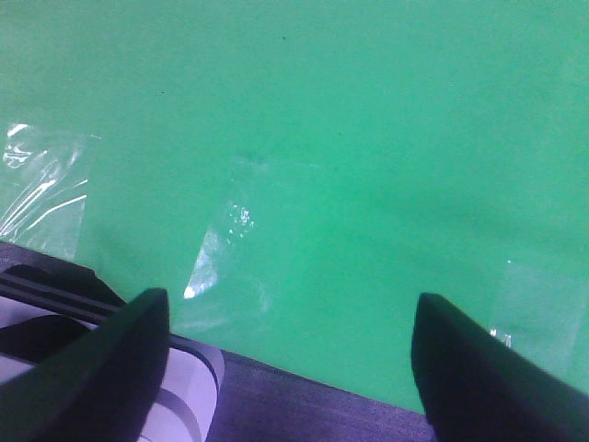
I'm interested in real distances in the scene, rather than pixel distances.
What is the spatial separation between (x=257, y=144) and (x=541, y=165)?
0.19 m

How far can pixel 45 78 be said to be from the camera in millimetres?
300

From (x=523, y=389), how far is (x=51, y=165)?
0.983 feet

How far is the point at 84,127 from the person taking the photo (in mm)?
300

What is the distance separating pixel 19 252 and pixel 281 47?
0.22 m

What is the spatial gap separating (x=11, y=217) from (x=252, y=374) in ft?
0.61

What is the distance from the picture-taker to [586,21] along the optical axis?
1.040 ft

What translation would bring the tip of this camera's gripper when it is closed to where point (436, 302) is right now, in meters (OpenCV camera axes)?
(0.035, -0.007, -0.007)

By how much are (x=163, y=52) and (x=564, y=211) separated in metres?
0.29

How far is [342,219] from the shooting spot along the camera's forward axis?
305 mm

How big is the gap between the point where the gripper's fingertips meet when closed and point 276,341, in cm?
18.8

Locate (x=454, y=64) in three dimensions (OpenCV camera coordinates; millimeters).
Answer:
(107, -93, 312)

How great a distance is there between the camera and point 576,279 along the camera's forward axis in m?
0.31

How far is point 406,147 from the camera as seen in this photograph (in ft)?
1.01

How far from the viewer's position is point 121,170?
11.82 inches

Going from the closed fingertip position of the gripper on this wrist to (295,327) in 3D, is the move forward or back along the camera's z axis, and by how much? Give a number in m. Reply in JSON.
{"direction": "forward", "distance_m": 0.179}

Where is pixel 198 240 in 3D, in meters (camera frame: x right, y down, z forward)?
(-0.063, 0.024, 0.300)

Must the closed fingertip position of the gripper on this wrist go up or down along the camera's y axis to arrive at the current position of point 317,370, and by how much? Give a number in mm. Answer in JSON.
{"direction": "down", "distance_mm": 76}

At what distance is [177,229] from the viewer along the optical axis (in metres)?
0.30

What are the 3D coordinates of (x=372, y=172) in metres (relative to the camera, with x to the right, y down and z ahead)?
(0.052, -0.021, 0.307)

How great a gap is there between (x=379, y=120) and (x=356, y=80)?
0.03m

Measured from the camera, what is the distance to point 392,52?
12.21 inches
